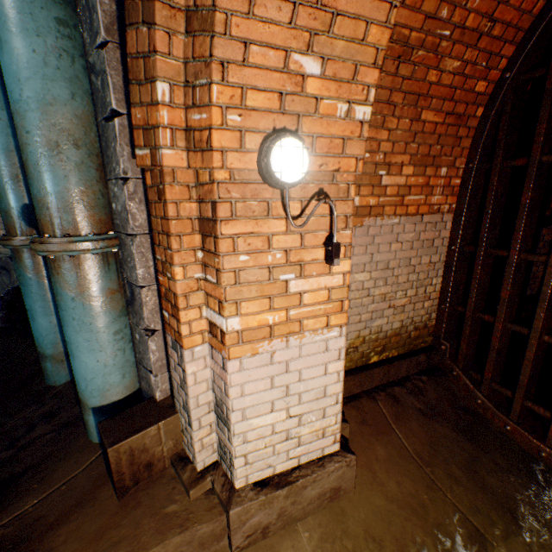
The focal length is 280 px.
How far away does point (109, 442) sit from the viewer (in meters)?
1.91

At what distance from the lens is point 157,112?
1.40 meters

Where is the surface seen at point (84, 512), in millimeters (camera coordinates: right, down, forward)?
(-1367, 1694, 1975)

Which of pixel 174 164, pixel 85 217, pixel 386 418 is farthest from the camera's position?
pixel 386 418

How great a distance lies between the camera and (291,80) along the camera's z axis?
1.33m

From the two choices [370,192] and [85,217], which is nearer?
[85,217]

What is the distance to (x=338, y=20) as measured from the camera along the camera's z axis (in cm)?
125

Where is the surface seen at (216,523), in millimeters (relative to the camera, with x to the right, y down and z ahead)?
(-398, 1647, 1833)

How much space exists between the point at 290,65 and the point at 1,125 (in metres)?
2.88

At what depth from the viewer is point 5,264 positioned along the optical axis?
3.82 metres

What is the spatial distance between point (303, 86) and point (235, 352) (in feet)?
4.85

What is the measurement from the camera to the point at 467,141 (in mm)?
2805

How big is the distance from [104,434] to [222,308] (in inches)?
54.1

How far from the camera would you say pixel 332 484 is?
6.97 feet

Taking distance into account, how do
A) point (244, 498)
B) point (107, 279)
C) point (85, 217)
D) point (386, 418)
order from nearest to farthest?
point (244, 498), point (85, 217), point (107, 279), point (386, 418)

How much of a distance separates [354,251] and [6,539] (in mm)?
3379

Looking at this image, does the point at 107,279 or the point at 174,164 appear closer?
the point at 174,164

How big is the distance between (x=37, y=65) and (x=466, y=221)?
152 inches

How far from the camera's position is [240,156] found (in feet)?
4.50

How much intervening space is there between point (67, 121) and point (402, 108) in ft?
8.38

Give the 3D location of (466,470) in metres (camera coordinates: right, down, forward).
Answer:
(1.71, 1.75, 2.49)

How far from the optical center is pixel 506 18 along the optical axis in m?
2.20

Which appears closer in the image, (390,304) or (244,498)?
(244,498)
